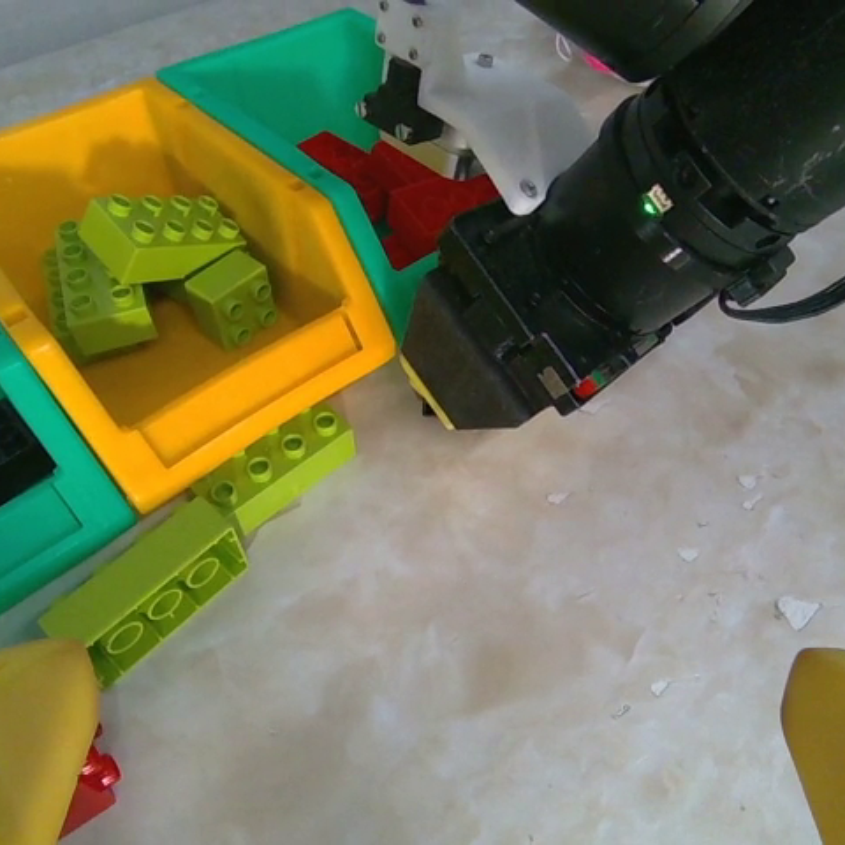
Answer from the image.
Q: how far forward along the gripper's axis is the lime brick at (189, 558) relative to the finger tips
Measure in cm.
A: 11.6 centimetres.
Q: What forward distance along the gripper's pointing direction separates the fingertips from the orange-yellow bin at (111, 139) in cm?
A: 27.7 centimetres.
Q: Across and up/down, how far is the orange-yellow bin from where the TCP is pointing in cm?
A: Left by 15.3 centimetres, up by 5.2 centimetres.
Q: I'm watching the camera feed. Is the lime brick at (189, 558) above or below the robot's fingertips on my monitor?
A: Above.
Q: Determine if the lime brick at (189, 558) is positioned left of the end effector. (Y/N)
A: Y.
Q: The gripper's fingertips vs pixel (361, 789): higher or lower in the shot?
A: Higher.
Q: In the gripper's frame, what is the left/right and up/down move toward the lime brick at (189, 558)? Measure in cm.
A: Left by 8.2 centimetres, down by 6.7 centimetres.
